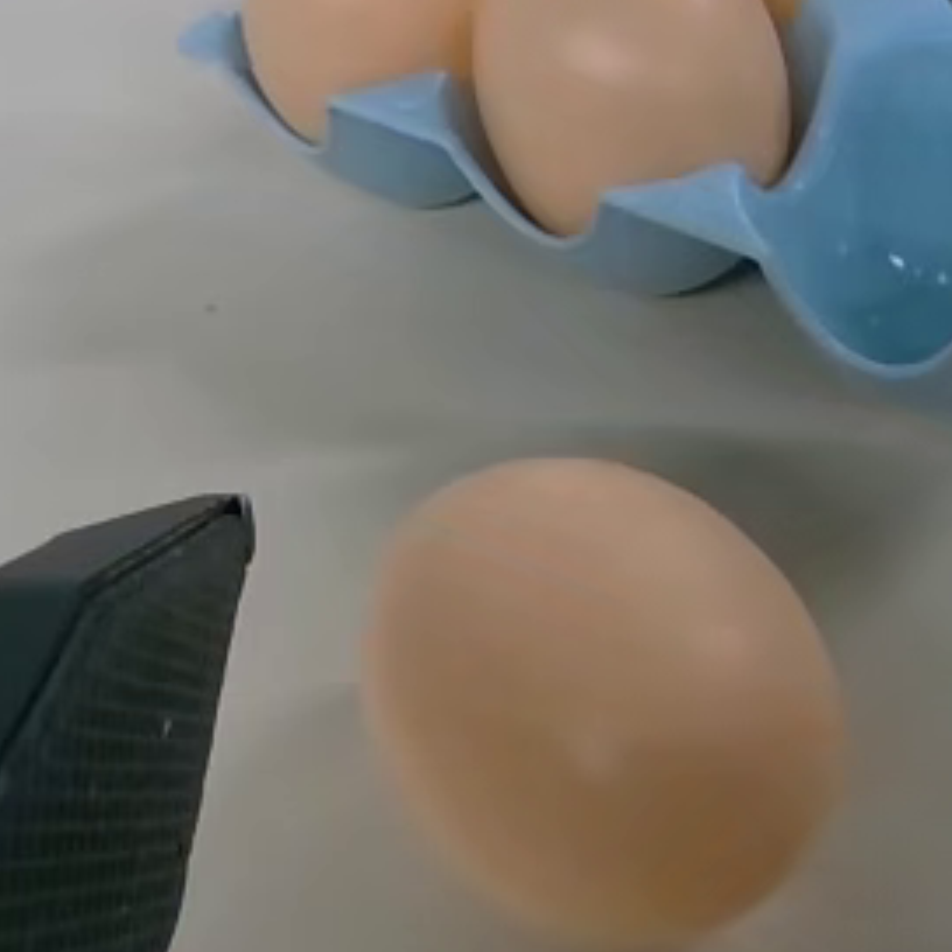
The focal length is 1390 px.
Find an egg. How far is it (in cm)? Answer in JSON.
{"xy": [600, 684], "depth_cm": 11.1}
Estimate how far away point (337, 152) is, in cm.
19.7
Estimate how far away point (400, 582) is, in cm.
12.5
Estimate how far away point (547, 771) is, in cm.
11.0
